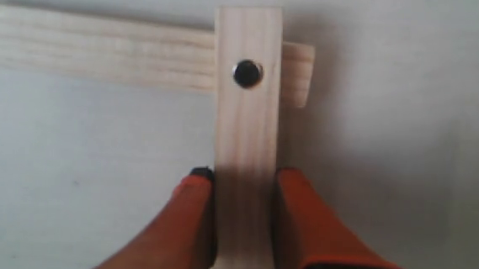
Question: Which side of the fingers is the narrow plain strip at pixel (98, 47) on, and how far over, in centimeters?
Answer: left 4

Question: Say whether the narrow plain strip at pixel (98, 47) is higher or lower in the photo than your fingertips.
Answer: Higher

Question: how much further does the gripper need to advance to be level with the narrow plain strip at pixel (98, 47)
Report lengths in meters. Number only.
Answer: 0.02

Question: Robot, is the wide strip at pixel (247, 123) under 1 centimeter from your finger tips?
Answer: Nope

